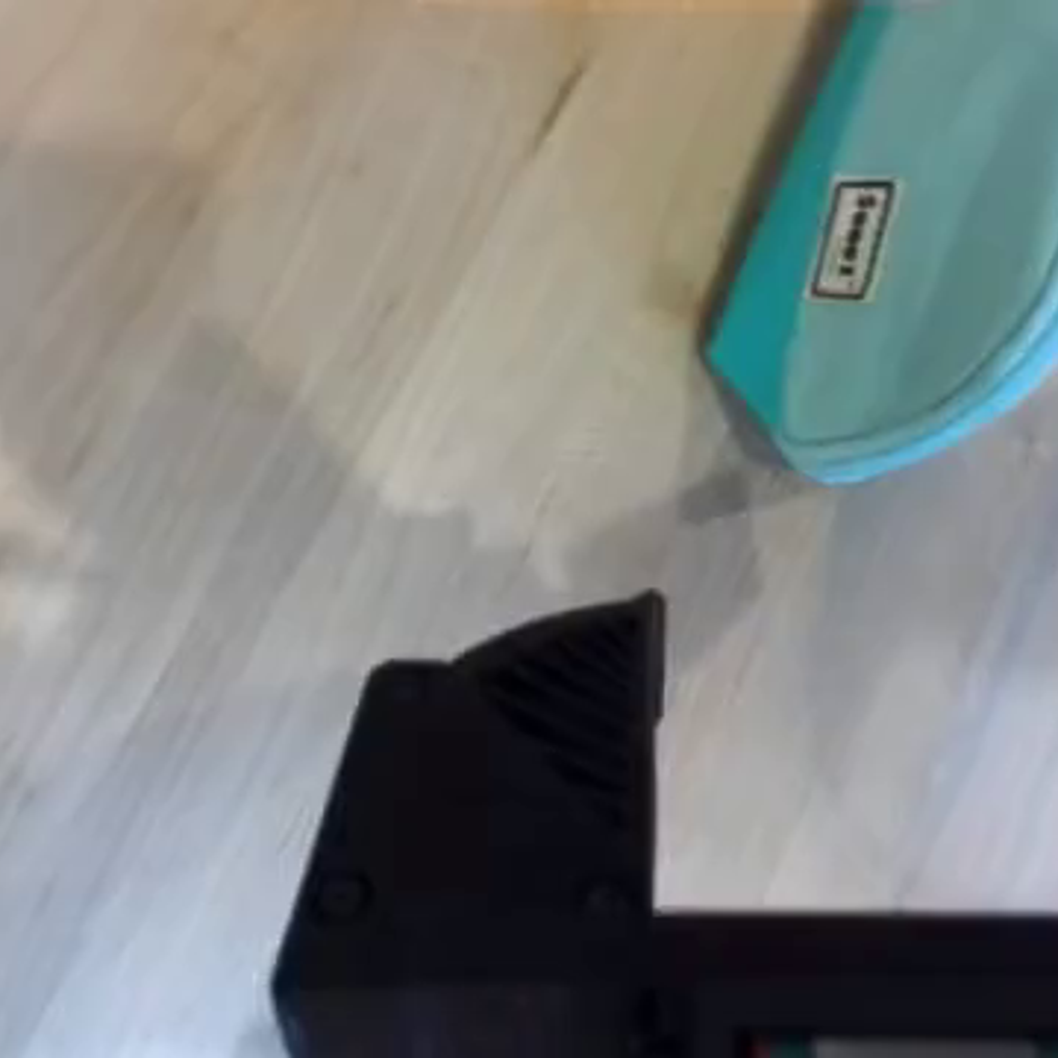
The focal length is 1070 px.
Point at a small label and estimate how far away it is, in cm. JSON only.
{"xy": [862, 195], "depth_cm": 27.4}
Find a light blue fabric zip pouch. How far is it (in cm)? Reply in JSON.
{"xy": [941, 230], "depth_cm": 25.8}
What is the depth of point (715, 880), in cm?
32.5
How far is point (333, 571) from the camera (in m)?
0.25
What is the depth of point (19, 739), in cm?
21.6
